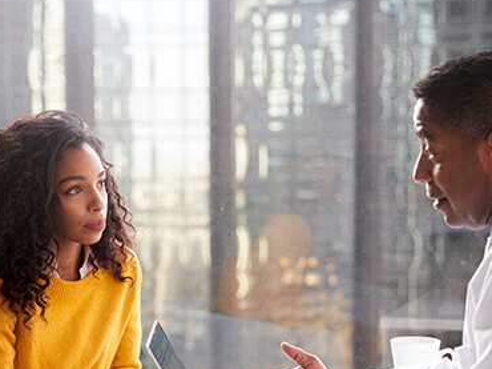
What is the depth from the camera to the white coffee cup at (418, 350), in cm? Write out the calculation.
Opposite edges: (390, 352), (440, 345)
Actual span parallel to the image plane ≈ 13.4 cm
Span in the image = sqrt((440 - 390)^2 + (352 - 345)^2) = 50 px
Focal length ≈ 930 px
Distance from the camera = focal length * actual span / span in the image = 930 * 13.4 / 50 = 249.2 cm
